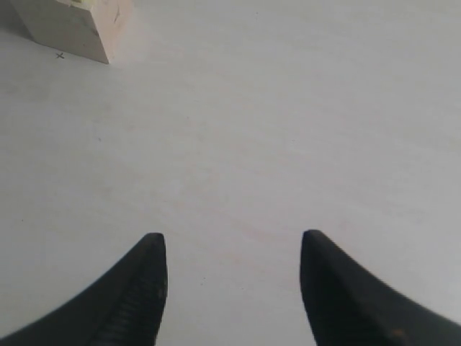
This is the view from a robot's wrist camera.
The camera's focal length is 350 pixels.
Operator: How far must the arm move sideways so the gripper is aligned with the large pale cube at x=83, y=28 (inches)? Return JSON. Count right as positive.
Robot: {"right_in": -5.2}
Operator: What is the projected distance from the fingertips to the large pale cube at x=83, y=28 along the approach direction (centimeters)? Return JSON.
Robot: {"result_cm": 25.2}
